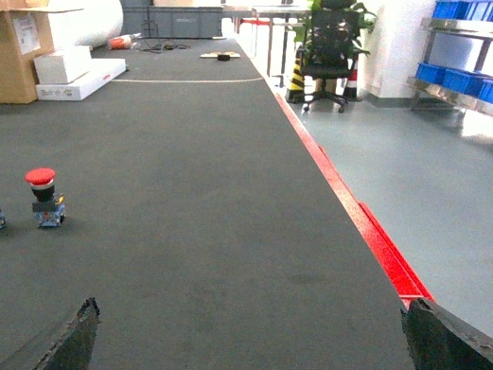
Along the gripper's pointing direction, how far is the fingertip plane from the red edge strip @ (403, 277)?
29.1 centimetres
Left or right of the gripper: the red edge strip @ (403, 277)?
right
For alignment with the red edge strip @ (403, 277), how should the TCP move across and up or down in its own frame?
21.8 centimetres to the right / 21.6 centimetres down
